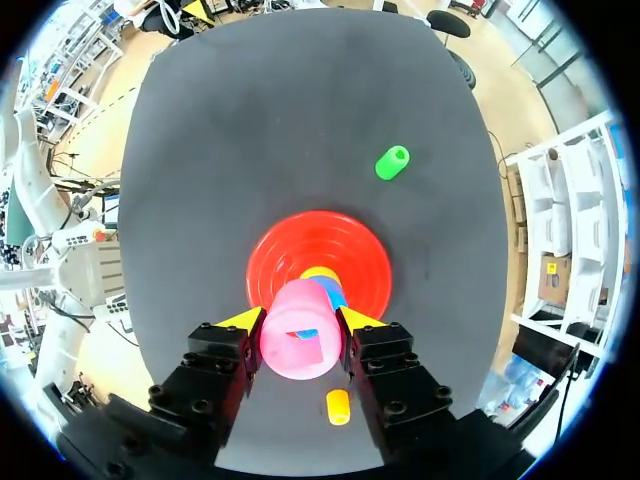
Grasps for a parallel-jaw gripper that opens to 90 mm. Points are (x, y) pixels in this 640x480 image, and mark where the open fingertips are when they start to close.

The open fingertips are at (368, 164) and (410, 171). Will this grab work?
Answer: Yes

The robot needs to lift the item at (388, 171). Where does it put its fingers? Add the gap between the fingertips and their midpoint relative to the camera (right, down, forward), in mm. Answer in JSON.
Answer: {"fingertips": [[375, 151], [404, 179]], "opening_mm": 47, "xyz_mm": [96, -80, 225]}

